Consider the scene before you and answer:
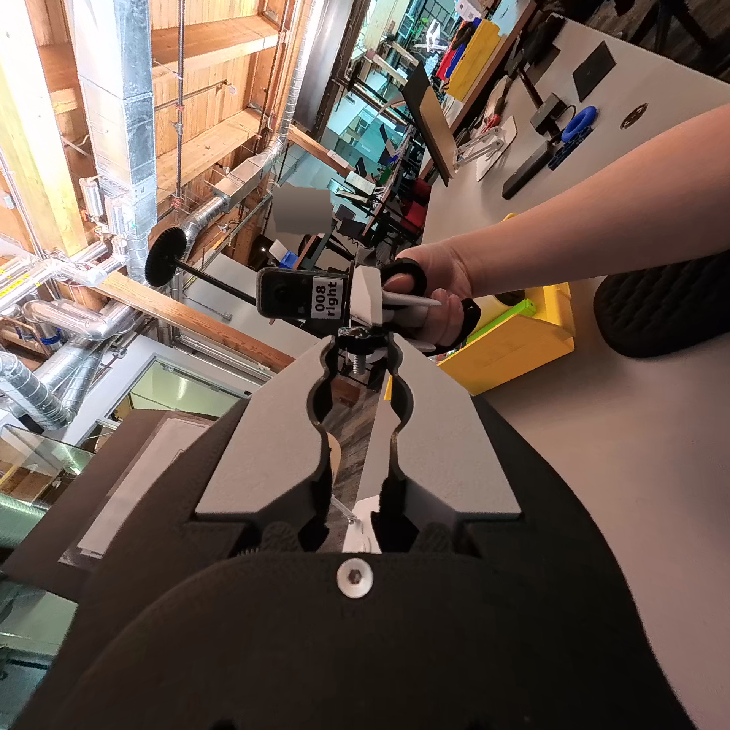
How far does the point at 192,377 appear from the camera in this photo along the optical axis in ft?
13.651

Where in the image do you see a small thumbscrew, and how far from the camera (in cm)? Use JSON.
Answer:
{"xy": [357, 337], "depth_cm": 14.0}

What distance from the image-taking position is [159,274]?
195.3 cm

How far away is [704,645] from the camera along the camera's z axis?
7.25 inches

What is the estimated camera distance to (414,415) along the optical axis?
3.47 inches

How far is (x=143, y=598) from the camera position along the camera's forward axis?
51 mm

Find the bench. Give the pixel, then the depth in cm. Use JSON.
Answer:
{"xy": [592, 454], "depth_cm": 29.2}

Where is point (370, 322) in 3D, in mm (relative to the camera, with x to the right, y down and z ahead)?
(3, -21, 147)

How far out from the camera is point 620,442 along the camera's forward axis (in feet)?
0.901

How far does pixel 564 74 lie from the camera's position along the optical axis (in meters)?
0.844

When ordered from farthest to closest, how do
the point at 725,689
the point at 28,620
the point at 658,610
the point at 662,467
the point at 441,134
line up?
the point at 28,620 > the point at 441,134 > the point at 662,467 > the point at 658,610 > the point at 725,689

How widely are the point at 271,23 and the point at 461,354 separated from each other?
6.736 m

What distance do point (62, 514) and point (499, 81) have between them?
2008 millimetres

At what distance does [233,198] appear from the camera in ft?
15.265

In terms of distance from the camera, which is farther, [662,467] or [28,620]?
[28,620]

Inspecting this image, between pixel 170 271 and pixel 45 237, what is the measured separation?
1.374 metres

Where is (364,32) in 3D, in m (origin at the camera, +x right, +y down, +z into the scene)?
(-0.009, -5.263, 4.848)

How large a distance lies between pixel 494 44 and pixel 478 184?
962 millimetres

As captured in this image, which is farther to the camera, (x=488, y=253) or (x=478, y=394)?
(x=478, y=394)
